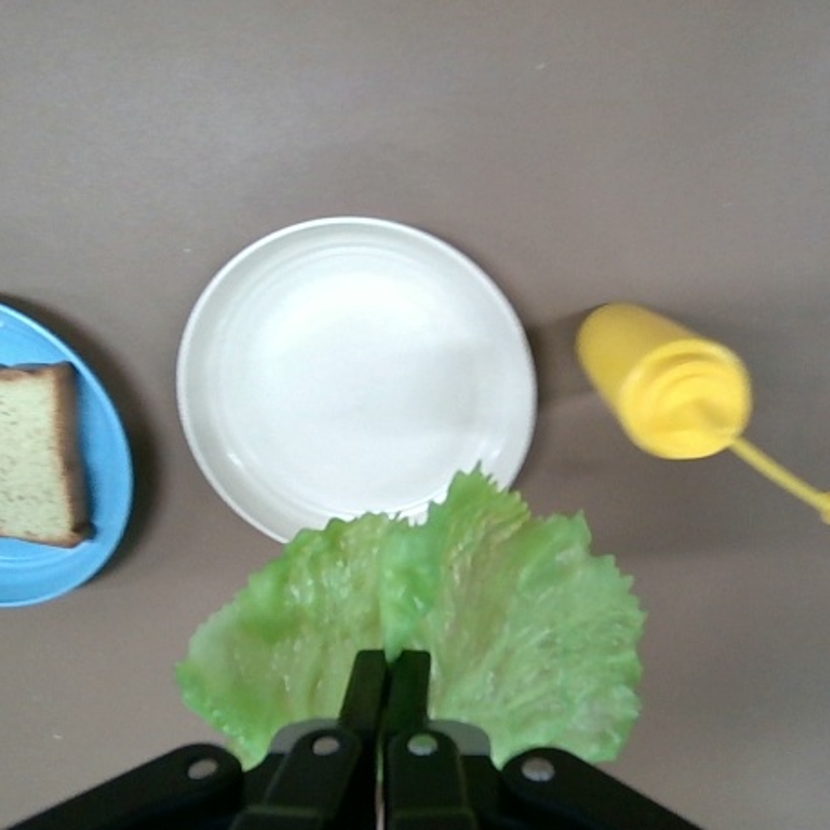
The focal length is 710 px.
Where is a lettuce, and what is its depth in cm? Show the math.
Location: (529, 622)
Opposite edges: (209, 620), (643, 617)
Apparent size = √((643 − 209)² + (620 − 617)²) = 434 px
True size ≈ 10.3 cm
Distance from the camera = focal length × true size ÷ apparent size = 710 × 10.3 ÷ 434 = 16.9 cm
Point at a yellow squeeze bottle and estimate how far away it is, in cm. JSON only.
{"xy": [674, 385], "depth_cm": 25.6}
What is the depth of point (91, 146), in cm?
38.1
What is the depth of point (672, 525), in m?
0.440
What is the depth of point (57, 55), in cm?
36.8
